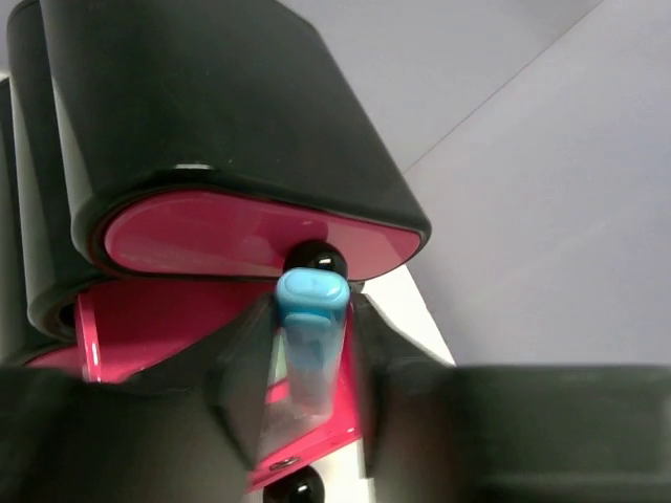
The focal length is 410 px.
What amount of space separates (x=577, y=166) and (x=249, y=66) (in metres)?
0.47

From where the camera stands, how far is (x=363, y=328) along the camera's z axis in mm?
110

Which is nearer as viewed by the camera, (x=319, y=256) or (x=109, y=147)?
(x=109, y=147)

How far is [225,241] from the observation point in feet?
0.55

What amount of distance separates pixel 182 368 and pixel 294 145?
125mm

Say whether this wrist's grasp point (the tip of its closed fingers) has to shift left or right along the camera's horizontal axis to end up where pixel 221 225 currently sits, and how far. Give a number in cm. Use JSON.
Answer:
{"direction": "left", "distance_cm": 3.5}

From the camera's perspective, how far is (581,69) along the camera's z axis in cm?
52.2

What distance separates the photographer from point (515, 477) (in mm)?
37

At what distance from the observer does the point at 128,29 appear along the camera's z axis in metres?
0.16

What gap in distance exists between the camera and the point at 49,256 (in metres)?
0.16

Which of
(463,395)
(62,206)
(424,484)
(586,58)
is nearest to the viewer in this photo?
(463,395)

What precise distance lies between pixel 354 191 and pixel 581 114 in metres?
0.47

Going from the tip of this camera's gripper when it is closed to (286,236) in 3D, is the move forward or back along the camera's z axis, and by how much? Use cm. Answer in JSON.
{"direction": "forward", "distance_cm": 3.3}

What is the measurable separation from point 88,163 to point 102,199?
0.047ft

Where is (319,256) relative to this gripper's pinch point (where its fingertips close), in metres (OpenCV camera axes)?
(0.002, -0.016, 0.040)

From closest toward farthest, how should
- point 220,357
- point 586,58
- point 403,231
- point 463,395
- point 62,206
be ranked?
1. point 463,395
2. point 220,357
3. point 62,206
4. point 403,231
5. point 586,58

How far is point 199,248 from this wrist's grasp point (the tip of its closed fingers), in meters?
0.05

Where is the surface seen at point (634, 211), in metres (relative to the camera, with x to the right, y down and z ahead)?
(0.355, -0.051, 0.471)

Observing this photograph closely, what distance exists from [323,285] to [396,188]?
0.400 feet

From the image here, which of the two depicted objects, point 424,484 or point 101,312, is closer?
point 424,484

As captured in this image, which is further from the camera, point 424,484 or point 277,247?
point 277,247

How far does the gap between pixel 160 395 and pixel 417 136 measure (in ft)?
2.02

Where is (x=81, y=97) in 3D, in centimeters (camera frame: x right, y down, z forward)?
(-8.5, -5.5, 14.1)

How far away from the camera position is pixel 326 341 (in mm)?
132

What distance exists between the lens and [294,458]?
192 millimetres

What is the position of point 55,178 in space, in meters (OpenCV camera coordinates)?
(-0.115, -0.032, 0.171)

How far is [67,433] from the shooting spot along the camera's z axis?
0.05 meters
